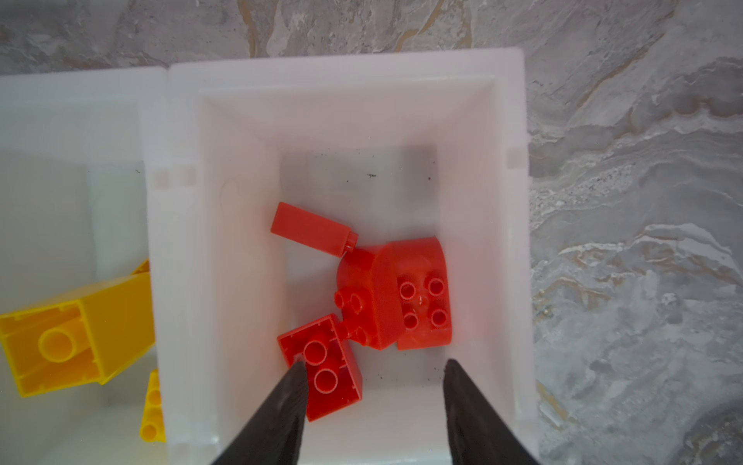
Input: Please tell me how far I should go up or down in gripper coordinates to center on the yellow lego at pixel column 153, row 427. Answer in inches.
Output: Move the gripper 2.1 in down.
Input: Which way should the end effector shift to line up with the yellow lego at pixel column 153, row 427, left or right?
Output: Left, no doubt.
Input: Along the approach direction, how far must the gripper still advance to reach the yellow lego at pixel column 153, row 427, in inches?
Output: I'd say 0.5 in.
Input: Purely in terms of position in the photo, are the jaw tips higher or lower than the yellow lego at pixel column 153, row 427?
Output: The jaw tips are higher in the photo.
